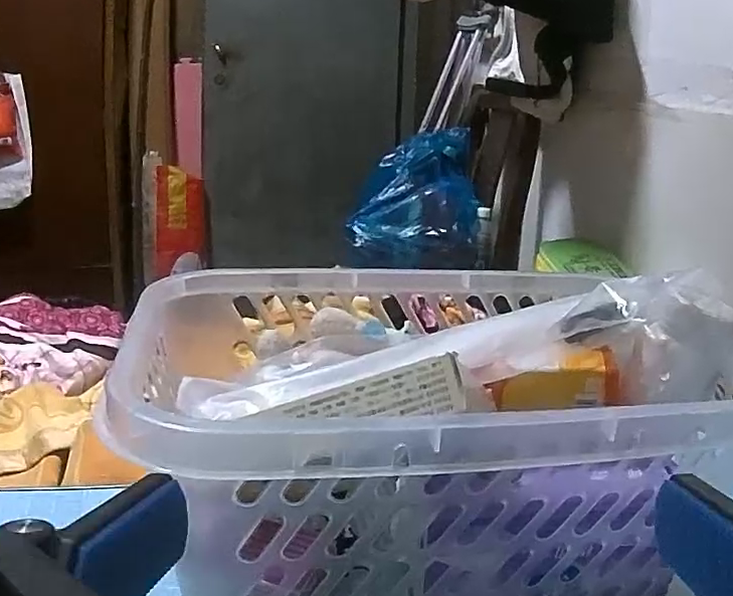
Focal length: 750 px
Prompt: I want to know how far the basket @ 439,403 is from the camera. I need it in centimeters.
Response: 25.7 centimeters.

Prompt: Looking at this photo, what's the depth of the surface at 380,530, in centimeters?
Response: 26.9 centimeters.

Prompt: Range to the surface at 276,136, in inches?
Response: 109.1 inches.

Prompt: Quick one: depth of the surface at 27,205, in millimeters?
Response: 2310 millimeters.

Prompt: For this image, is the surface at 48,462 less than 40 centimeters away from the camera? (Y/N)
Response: N.

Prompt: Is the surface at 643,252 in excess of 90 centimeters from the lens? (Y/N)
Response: Y.

